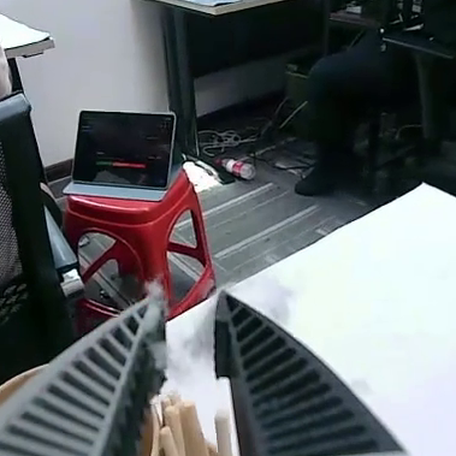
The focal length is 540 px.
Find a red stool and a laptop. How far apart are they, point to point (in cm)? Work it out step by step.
Red stool: pixel (140, 225), depth: about 118.8 cm
Laptop: pixel (123, 150), depth: about 124.3 cm
Offset across the image: about 17.3 cm
Depth offset = 124.3 - 118.8 = 5.5 cm
Straight-line distance = sqrt(offset across the image^2 + depth offset^2) = sqrt(17.3^2 + 5.5^2) = 18.2 cm
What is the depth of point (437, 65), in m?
1.468
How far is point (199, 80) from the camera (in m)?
2.257
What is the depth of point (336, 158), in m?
1.921
